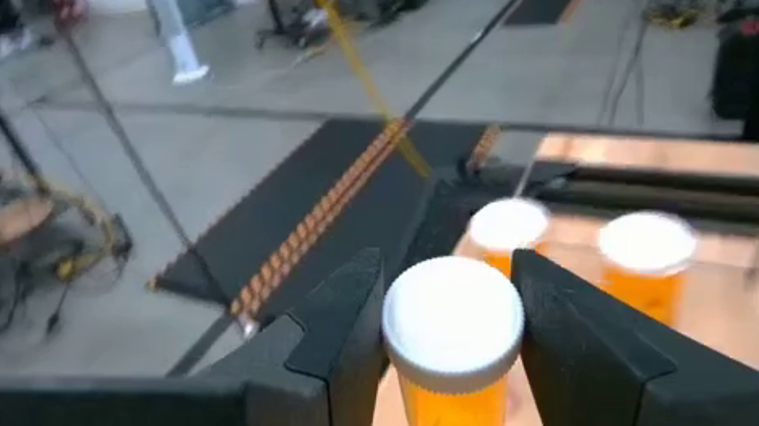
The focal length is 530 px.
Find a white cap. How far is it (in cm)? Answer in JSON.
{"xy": [451, 310], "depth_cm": 9.3}
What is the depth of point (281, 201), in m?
2.389
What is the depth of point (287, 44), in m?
4.409
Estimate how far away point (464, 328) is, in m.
0.091
